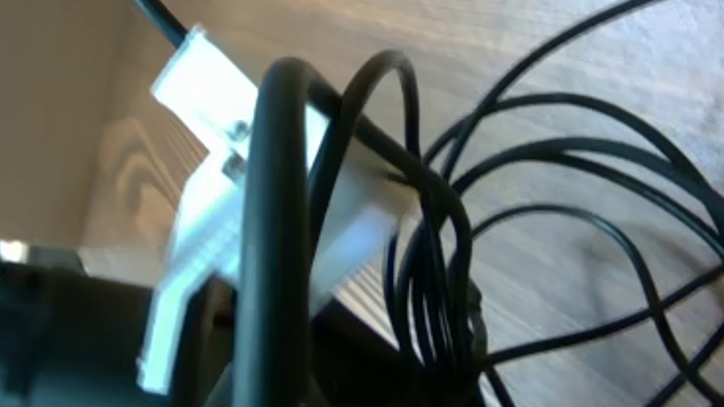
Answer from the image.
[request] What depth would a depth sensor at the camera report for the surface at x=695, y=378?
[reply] Roughly 22.3 cm
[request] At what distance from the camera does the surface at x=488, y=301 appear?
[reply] Roughly 29.2 cm
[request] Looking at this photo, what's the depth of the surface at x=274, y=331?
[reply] Roughly 7.1 cm
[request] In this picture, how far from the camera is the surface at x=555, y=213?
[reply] Roughly 26.7 cm
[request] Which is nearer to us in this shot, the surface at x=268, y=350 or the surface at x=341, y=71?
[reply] The surface at x=268, y=350
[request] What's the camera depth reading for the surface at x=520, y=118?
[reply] Roughly 28.4 cm
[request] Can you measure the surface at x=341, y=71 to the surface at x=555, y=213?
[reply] Roughly 17.4 cm
